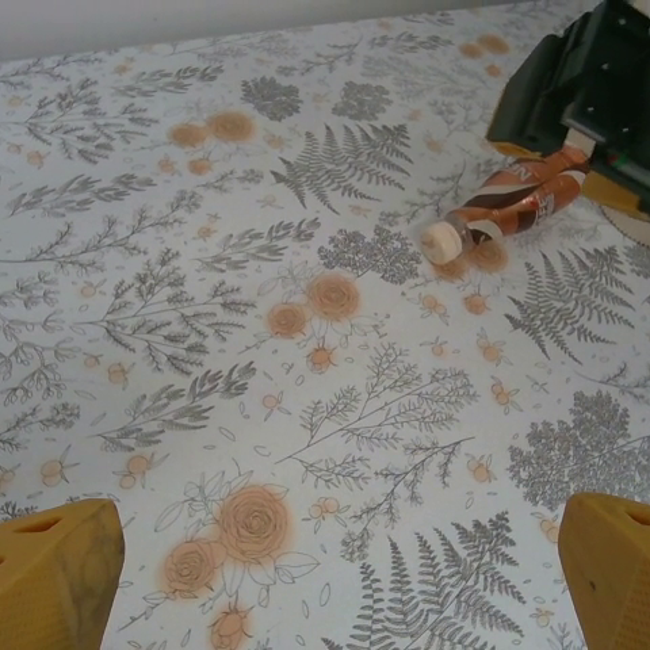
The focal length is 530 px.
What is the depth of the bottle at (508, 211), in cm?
44.3
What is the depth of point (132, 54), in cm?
50.0
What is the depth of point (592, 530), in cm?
8.2
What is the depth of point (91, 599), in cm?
8.4
